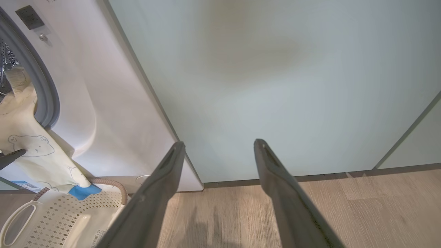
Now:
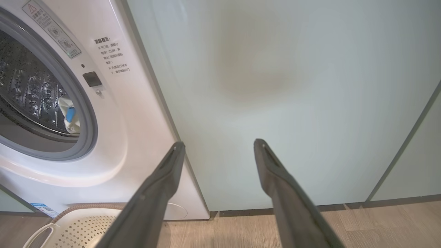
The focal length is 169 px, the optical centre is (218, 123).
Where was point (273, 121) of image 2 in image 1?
[277, 71]
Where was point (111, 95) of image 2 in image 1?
[59, 41]
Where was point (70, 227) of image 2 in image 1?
[55, 203]
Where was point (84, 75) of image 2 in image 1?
[18, 12]
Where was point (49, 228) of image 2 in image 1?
[30, 206]
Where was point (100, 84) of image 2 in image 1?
[41, 24]
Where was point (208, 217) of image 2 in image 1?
[201, 188]
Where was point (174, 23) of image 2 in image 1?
out of view
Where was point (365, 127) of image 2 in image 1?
[392, 80]
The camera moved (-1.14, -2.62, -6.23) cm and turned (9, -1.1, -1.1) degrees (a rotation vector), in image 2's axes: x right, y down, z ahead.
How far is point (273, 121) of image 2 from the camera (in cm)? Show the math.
Match in image 1: (277, 71)
Lens distortion: small
With the camera's turn undone = (277, 71) rotated by (-9, 1.1, 1.1) degrees = (279, 100)
Parallax in y = 100 - 121 = -21 px
Pixels from centre = 100 - 123 = -23 px
Depth = (focal length * move down - pixels from centre * move ahead) / parallax = (169 * (-2.62) - (-23) * (-6.23)) / (-21) = (-442.78 - 143.29) / (-21) = -586.07 / (-21) = 27.9 cm
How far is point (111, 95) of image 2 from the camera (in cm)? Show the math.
Match in image 1: (59, 41)
Lens distortion: too large to triangulate
Depth: about 27.7 cm
